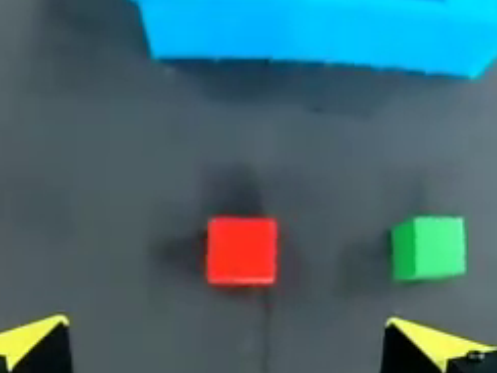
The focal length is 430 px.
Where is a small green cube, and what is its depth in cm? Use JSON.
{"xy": [430, 249], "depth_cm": 19.7}
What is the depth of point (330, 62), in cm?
25.7
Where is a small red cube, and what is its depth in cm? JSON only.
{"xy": [243, 251], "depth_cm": 19.6}
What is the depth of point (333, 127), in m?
0.25
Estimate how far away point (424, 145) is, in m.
0.24
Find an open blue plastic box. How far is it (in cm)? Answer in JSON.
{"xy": [320, 25], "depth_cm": 22.1}
